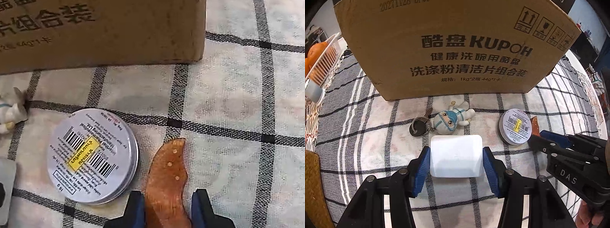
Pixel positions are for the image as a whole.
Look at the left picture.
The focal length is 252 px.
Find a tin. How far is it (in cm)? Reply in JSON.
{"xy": [91, 157], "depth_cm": 11.9}
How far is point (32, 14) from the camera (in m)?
0.094
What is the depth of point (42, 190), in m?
0.138
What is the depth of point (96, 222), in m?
0.129
